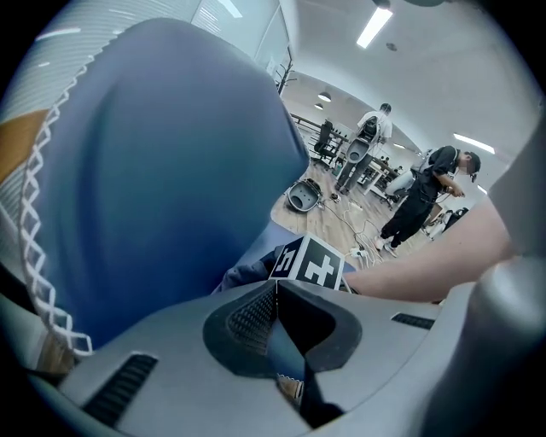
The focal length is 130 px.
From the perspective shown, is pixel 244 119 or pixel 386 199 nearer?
pixel 244 119

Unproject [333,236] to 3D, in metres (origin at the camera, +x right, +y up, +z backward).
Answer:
(0.592, -0.189, -1.206)

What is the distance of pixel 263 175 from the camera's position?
237 mm

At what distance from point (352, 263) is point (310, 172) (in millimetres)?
1972

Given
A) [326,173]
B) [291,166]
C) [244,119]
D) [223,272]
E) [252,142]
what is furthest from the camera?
[326,173]

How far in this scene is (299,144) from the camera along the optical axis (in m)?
0.301

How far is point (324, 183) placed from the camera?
2.274m

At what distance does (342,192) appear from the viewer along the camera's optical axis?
2.263 m

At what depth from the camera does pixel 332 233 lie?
1238 millimetres

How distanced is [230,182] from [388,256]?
6.416 feet

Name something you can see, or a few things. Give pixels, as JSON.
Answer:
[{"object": "backrest", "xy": [153, 171]}]

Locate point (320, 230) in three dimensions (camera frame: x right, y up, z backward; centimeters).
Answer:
(45.8, -11.9, -121.5)

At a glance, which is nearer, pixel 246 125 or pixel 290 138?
pixel 246 125

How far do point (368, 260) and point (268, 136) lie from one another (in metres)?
1.453

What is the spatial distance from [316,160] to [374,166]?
152.6 centimetres

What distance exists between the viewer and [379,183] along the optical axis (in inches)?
145.09

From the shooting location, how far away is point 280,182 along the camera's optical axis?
312mm

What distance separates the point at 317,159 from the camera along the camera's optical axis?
10.822ft
